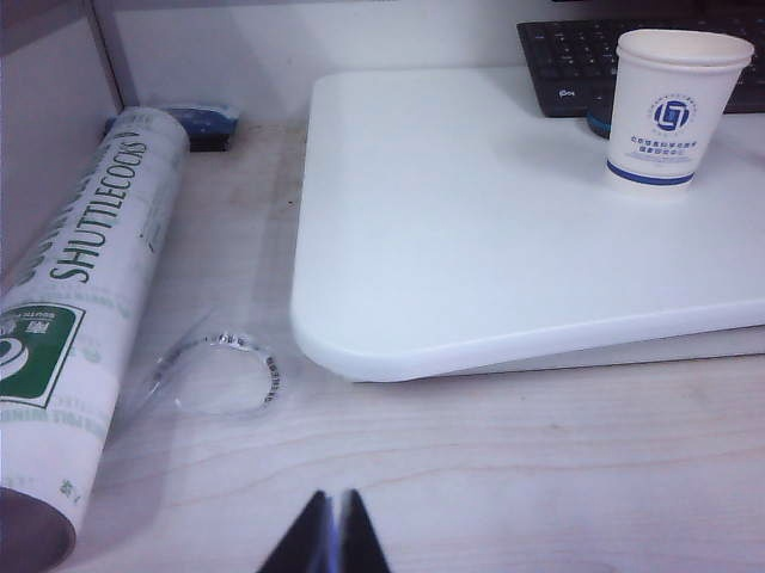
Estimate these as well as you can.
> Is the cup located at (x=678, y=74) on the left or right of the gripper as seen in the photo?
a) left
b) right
b) right
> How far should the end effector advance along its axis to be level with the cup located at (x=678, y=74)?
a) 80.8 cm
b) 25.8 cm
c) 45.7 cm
b) 25.8 cm
